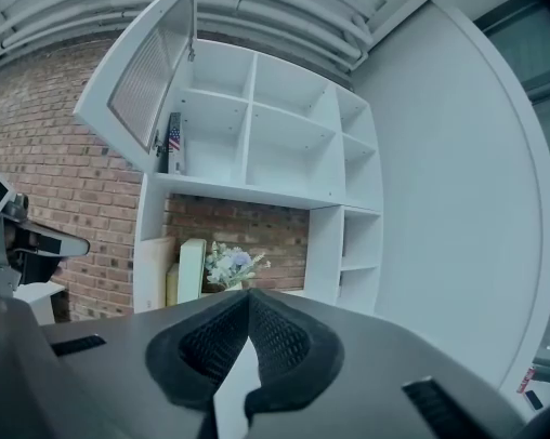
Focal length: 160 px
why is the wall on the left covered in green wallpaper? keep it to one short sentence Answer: it isn't green wallpaper, the wall on the left has a reddish-brown brick look.
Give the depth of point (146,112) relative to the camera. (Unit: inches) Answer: Approximately 10 inches
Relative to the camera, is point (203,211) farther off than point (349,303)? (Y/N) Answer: N
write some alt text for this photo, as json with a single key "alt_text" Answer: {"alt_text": "wide-angle view past a dark gripper towards a white shelving unit with an open door, with pale flowers in its lower opening"}
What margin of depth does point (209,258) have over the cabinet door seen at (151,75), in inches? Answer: Approximately 11 inches
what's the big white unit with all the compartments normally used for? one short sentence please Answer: it's normally used for storing and displaying things like books and decorations.
